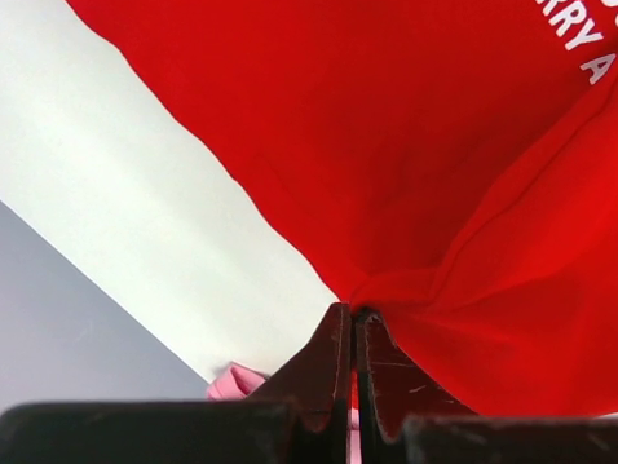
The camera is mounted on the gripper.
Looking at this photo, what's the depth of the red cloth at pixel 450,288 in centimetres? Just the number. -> 17.9
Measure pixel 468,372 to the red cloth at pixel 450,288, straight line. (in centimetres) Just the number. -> 4.2
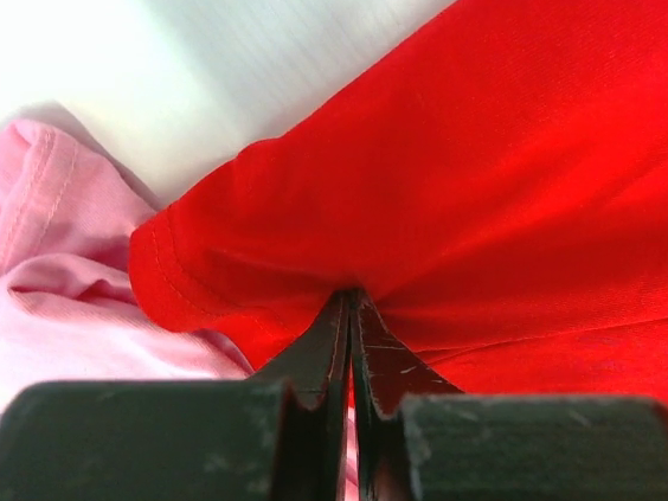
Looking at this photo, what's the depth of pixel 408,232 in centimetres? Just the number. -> 12.0
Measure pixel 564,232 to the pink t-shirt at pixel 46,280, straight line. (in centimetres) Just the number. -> 14.2
